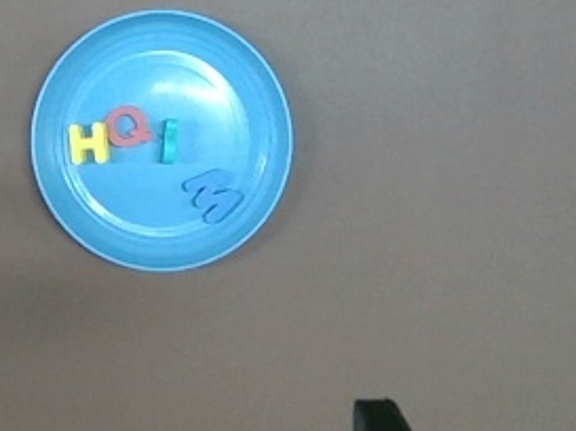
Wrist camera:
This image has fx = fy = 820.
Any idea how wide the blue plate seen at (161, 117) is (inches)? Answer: Roughly 7.7 in
